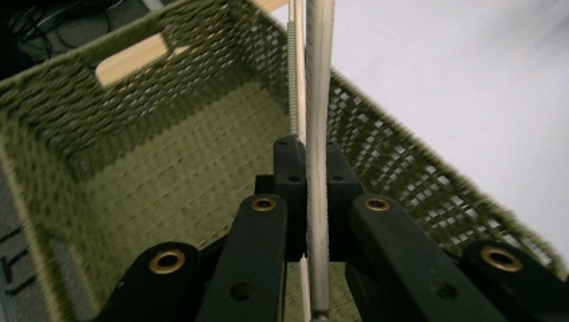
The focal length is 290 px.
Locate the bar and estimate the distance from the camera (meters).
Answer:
(318,134), 0.076 meters

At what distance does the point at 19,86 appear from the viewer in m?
0.260

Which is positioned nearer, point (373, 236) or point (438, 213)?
point (373, 236)

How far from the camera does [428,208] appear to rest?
24.5 centimetres

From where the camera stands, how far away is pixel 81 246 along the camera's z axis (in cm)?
24.3

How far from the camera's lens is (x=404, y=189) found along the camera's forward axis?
0.850 feet

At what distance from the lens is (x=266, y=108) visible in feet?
1.231

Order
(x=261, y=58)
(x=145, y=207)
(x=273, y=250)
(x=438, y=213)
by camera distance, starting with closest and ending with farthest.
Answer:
(x=273, y=250) < (x=438, y=213) < (x=145, y=207) < (x=261, y=58)

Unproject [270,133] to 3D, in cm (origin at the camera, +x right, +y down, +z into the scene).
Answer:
(-1.8, -3.4, 35.7)

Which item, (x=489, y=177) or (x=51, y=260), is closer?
(x=51, y=260)

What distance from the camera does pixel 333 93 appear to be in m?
0.264

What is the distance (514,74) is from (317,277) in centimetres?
47.6

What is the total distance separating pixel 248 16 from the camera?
1.028 feet

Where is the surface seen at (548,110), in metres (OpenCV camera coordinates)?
(0.341, -0.066, 0.374)

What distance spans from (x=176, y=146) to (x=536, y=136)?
44.1 centimetres

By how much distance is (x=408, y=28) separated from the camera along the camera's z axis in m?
0.446

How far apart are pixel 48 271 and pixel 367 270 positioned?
208 mm

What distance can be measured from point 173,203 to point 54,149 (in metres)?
0.145
